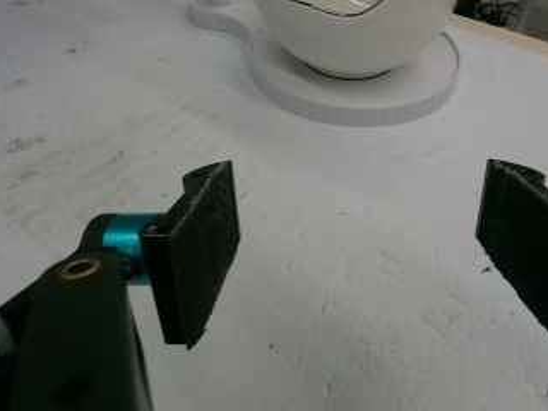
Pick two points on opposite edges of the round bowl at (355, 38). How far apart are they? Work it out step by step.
True size ≈ 10.3 cm
Edges: (276, 39), (434, 39)
Apparent size = 434 − 276 = 158 px
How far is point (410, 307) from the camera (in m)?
0.170
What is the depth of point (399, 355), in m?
0.156
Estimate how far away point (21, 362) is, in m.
0.050
